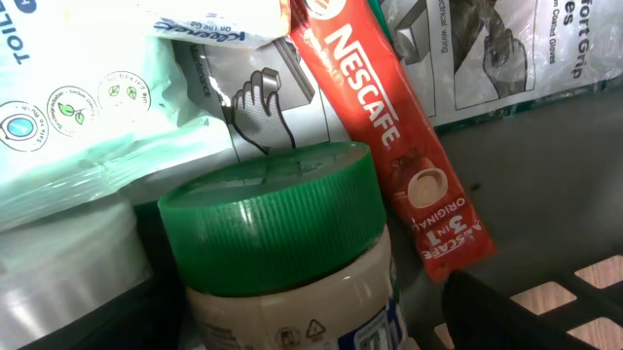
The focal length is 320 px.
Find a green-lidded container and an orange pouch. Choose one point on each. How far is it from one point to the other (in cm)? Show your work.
Green-lidded container: pixel (275, 219), depth ≈ 7.0 cm
Orange pouch: pixel (347, 52), depth ≈ 11.1 cm
Offset in the image plane ≈ 5.6 cm
Depth offset = 11.1 − 7.0 = 4.1 cm
Straight-line distance = √(offset in the image plane² + depth offset²) = √(5.6² + 4.1²) = 6.9 cm
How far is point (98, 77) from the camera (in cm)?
8.9
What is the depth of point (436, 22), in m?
0.124
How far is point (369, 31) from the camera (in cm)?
10.9
